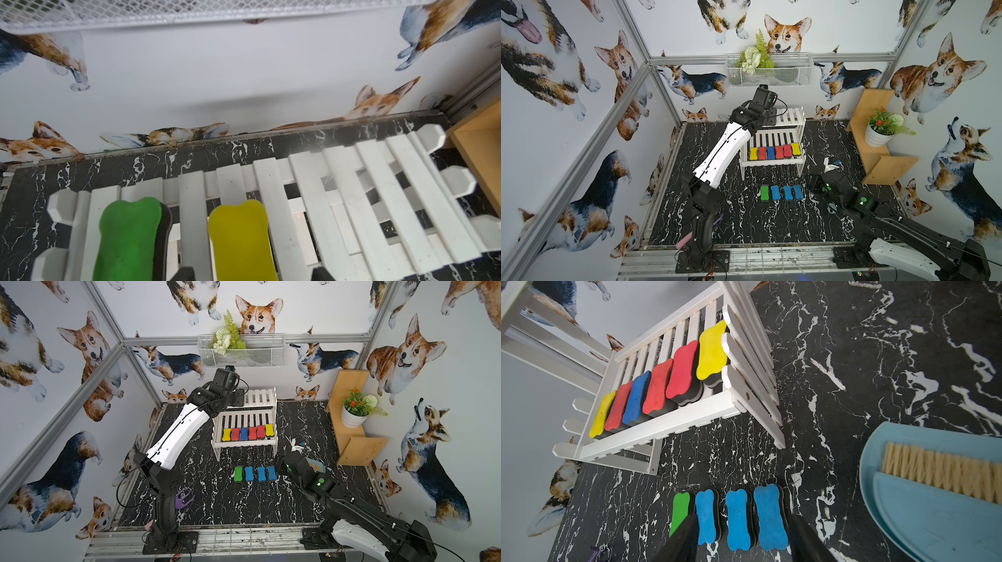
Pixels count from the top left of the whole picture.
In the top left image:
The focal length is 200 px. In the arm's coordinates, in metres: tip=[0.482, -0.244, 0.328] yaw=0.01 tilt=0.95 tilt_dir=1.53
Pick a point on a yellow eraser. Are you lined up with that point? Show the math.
Yellow eraser: at (247, 254)
Where the gripper would land if lowered vertically: (253, 277)
Gap right in the image ≈ -0.004 m
Gap up in the image ≈ 0.011 m
Image right, in the arm's axes = (cos(yaw), sin(yaw)) = (cos(0.01), sin(0.01)) = (1.000, 0.010)
Image up, in the arm's axes = (-sin(yaw), cos(yaw)) = (-0.010, 1.000)
Move = gap right * image right + gap up * image up = -0.004 * (1.000, 0.010) + 0.011 * (-0.010, 1.000) = (-0.004, 0.011) m
New position = tip + move = (0.482, -0.244) + (-0.004, 0.011) = (0.478, -0.233) m
Length of the move = sqrt((-0.004)^2 + 0.011^2) = 0.012 m
Lined up (within 0.02 m)? 0.012 < 0.02, so yes
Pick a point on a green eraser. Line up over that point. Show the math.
Green eraser: at (123, 268)
Where the gripper would land if lowered vertically: (253, 277)
Gap right in the image ≈ -0.072 m
Gap up in the image ≈ 0.005 m
Image right, in the arm's axes = (cos(yaw), sin(yaw)) = (cos(0.01), sin(0.01)) = (1.000, 0.010)
Image up, in the arm's axes = (-sin(yaw), cos(yaw)) = (-0.010, 1.000)
Move = gap right * image right + gap up * image up = -0.072 * (1.000, 0.010) + 0.005 * (-0.010, 1.000) = (-0.072, 0.004) m
New position = tip + move = (0.482, -0.244) + (-0.072, 0.004) = (0.410, -0.240) m
Length of the move = sqrt((-0.072)^2 + 0.004^2) = 0.072 m
Already lined up (within 0.02 m)? 0.072 >= 0.02, so no
